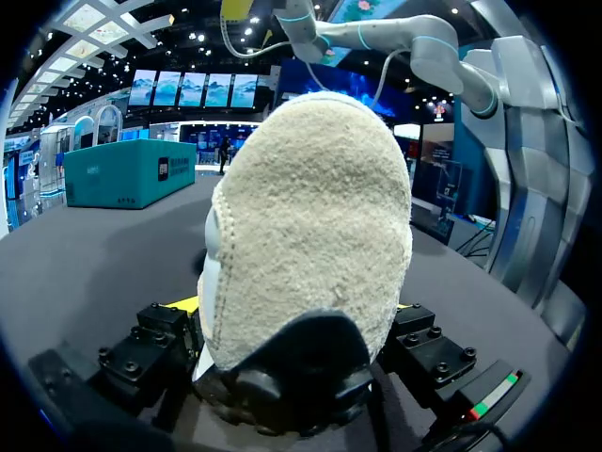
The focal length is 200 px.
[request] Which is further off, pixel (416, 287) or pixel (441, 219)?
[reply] Pixel (441, 219).
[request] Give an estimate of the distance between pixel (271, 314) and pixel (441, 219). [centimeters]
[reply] Approx. 261.6 cm.
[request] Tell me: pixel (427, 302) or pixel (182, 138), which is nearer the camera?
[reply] Pixel (427, 302).
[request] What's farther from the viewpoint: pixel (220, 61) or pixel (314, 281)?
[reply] Pixel (220, 61).
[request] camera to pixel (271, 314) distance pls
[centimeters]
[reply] Approx. 5.0 cm.
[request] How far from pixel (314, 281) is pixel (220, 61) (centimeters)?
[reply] Approx. 630.2 cm.
